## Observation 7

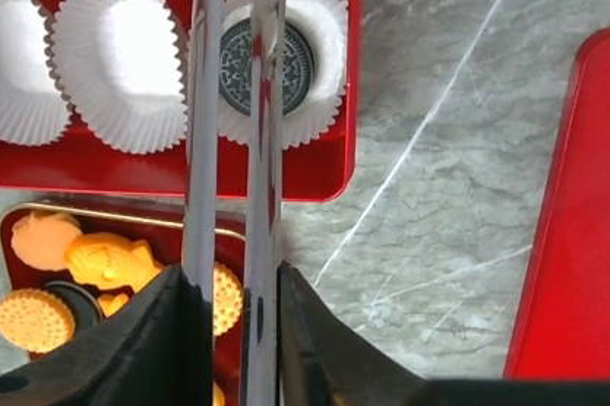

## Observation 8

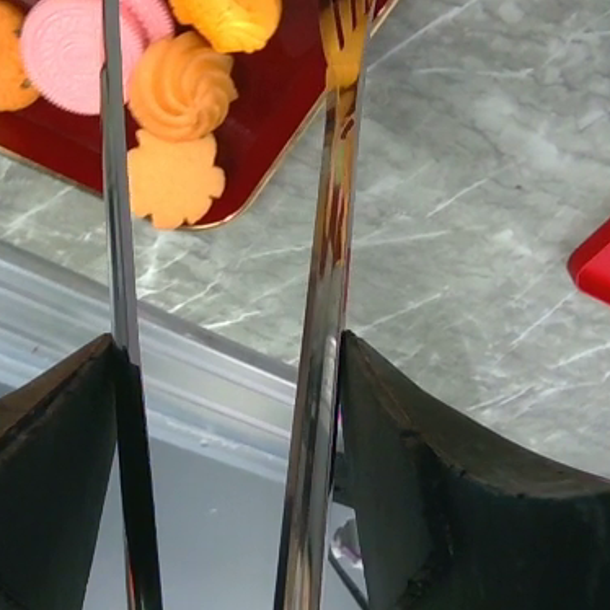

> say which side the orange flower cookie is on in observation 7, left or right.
Left
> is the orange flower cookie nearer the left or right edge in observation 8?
Left
